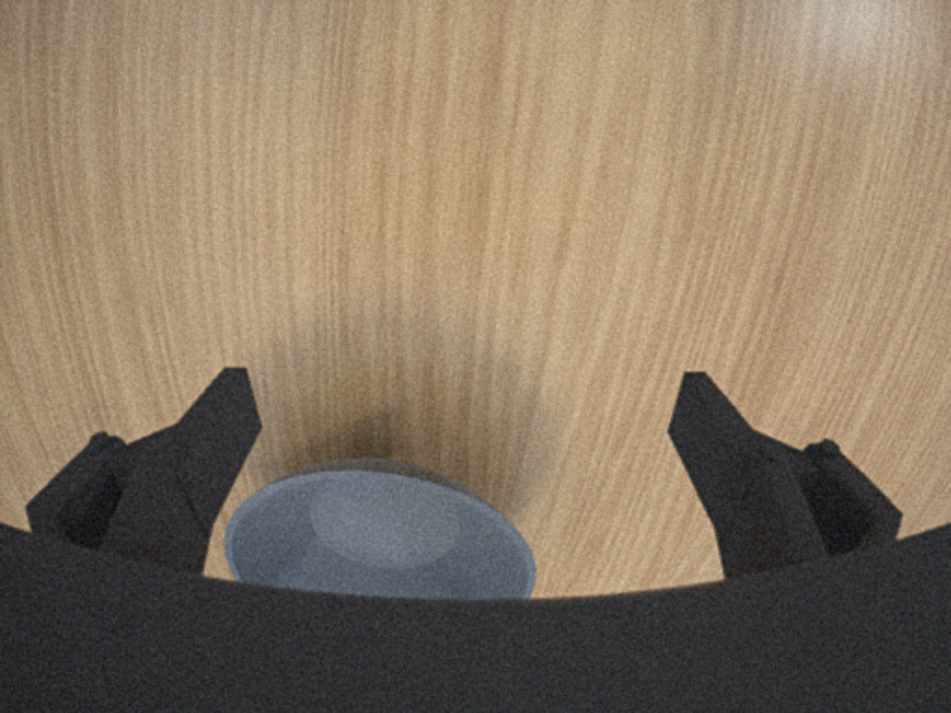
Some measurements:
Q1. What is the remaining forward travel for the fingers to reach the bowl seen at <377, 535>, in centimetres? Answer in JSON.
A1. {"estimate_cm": 4.6}

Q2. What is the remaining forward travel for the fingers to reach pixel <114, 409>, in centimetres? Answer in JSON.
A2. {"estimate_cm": 4.7}

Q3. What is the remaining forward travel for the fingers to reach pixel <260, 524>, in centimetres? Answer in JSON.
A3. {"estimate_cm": 2.8}

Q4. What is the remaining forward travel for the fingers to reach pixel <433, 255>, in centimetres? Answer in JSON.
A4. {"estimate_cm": 5.3}

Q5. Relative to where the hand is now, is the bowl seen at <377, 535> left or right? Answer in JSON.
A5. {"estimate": "left"}

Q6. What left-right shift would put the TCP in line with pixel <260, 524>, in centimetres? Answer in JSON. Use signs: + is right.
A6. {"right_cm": -8.2}

